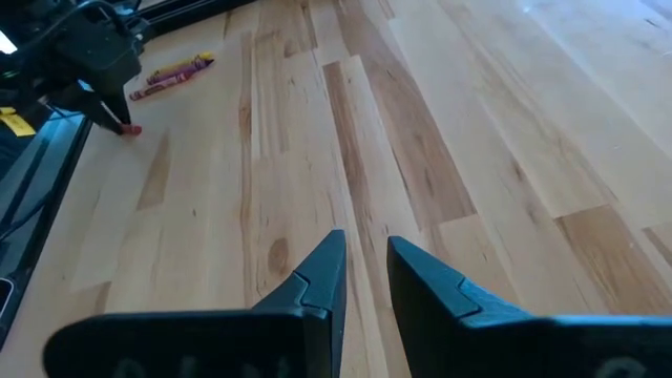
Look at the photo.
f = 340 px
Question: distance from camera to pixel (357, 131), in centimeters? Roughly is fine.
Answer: 32

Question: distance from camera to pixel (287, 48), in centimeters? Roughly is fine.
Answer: 43

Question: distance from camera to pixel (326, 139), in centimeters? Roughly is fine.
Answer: 33

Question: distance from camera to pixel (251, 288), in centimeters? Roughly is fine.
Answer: 26

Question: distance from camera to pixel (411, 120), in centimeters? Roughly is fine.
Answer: 31

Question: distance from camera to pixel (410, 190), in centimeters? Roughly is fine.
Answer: 27

